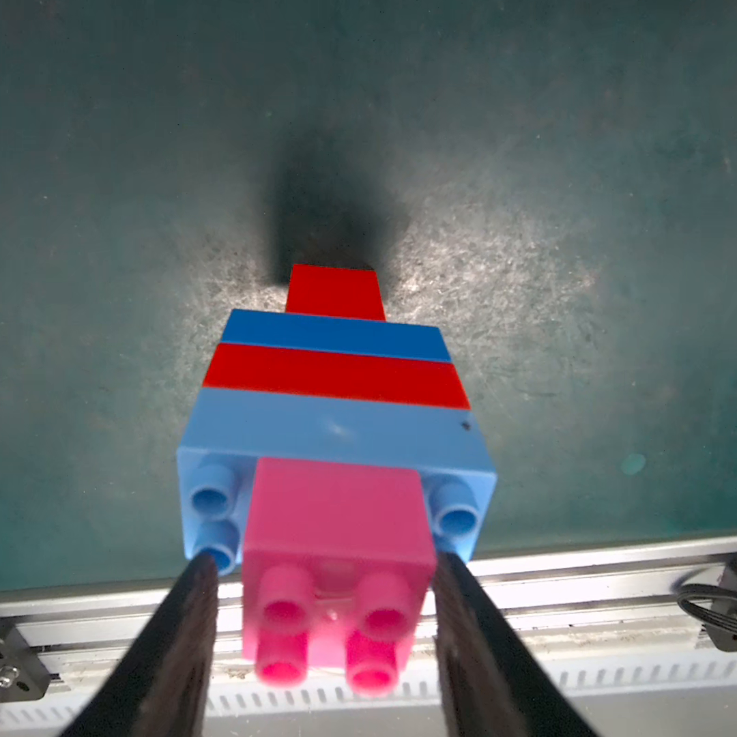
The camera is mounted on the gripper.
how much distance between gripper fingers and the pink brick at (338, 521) Around 2.6 cm.
